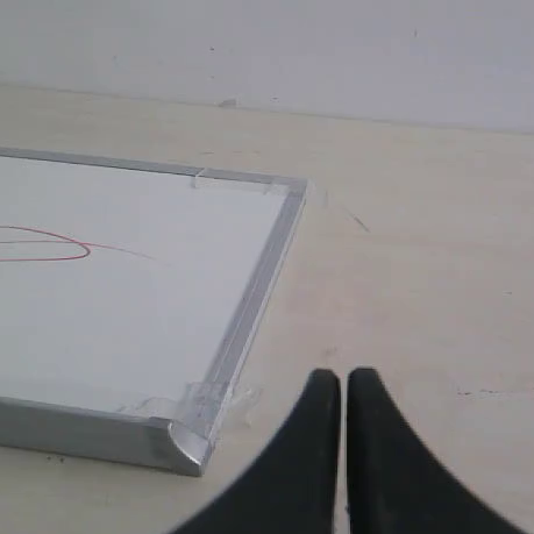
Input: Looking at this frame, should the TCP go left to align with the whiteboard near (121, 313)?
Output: Yes
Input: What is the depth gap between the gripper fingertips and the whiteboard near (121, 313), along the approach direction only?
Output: The whiteboard near (121, 313) is 9.7 inches ahead.
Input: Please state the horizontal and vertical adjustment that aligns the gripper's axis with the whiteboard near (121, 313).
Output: Go 5.9 inches left and 3.9 inches down.
